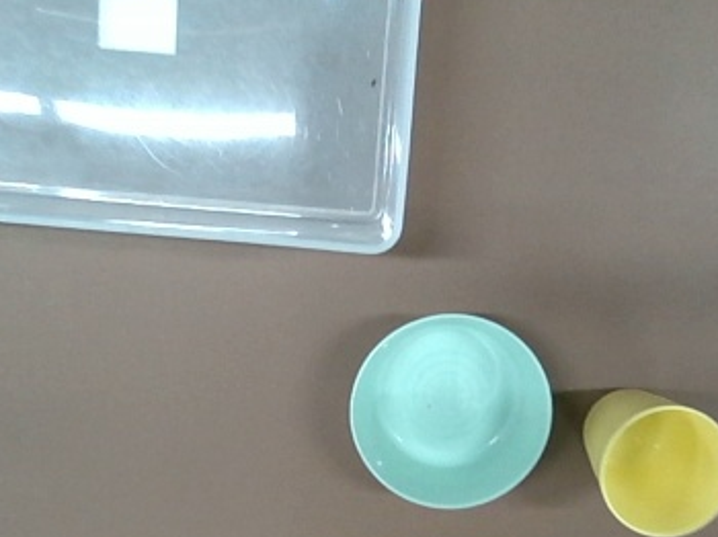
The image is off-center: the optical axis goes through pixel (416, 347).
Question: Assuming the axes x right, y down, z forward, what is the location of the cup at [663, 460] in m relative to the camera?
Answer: [0.156, 0.071, 0.501]

